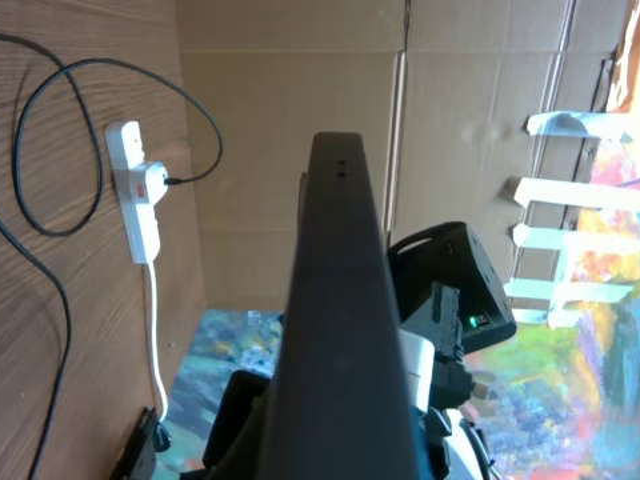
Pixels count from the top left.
Prompt: How far is the spot at pixel (266, 295) to the black plug at pixel (172, 180) in millimetres?
Response: 511 mm

Prompt: How far is the cardboard wall at pixel (275, 80) to the spot at pixel (247, 164) in millimetres?
Response: 181 mm

Prompt: How far is the socket at pixel (135, 187) to the spot at pixel (440, 98) in millimetres?
Response: 616 mm

Prompt: How far is the spot at pixel (570, 150) to the spot at pixel (570, 68) in millimetres?
Response: 164 mm

